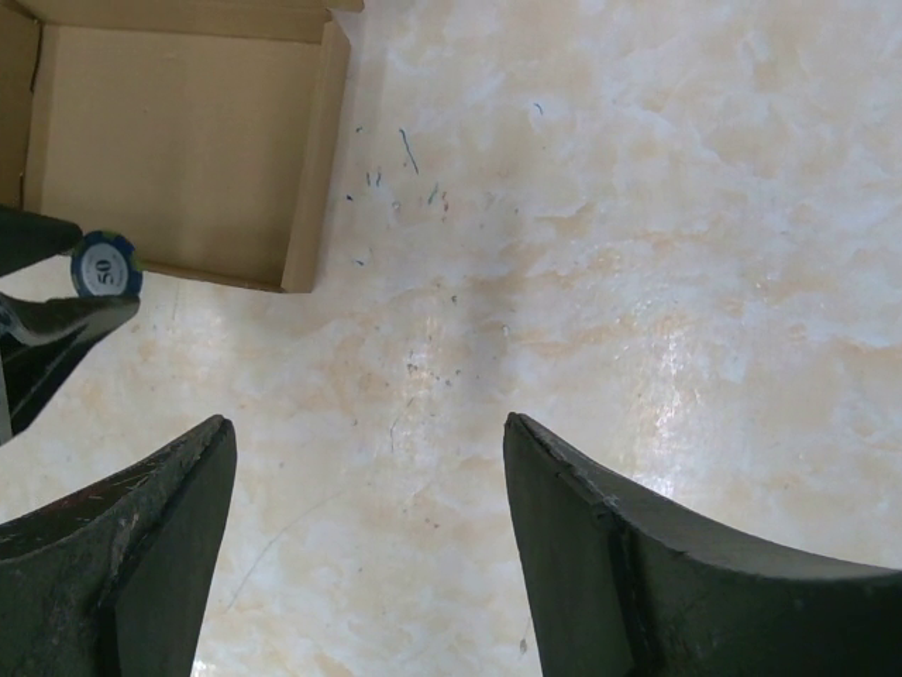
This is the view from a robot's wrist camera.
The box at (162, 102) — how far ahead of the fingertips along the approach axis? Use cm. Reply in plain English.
The box at (162, 102) lies ahead of the gripper tips, along the gripper axis, by 24.5 centimeters.
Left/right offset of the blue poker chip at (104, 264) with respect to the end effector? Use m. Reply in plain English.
The arm's lateral step to align the jaws with the blue poker chip at (104, 264) is 0.127 meters left.
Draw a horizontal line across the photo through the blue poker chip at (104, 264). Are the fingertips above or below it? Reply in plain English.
In the photo, the fingertips are below the blue poker chip at (104, 264).
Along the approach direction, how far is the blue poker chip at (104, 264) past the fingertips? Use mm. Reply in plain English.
The approach depth from the fingertips to the blue poker chip at (104, 264) is about 131 millimeters.
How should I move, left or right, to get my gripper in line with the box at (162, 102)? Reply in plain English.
In this image, the box at (162, 102) sits on the gripper's left.
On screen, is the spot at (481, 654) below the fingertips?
Yes.
